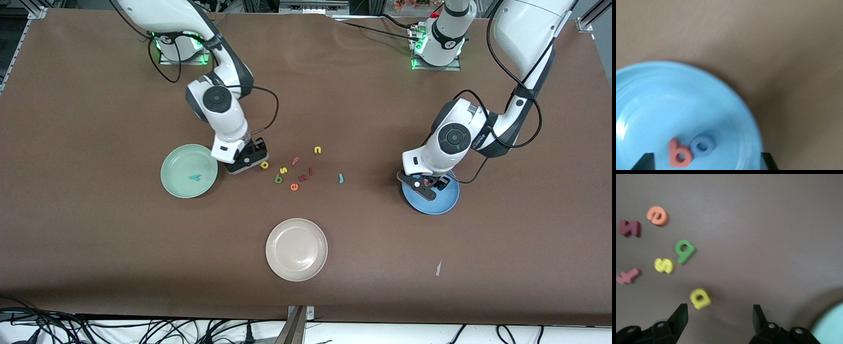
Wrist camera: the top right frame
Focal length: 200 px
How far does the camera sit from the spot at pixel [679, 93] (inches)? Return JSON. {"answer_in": 8.0}
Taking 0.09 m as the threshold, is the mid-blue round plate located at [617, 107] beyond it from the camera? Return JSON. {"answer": true}
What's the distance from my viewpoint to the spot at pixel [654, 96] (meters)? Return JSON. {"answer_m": 0.206}
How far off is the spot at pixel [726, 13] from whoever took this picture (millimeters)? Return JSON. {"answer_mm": 196}
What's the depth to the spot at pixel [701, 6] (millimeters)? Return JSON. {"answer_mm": 194}
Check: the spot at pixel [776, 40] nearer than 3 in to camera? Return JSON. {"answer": false}
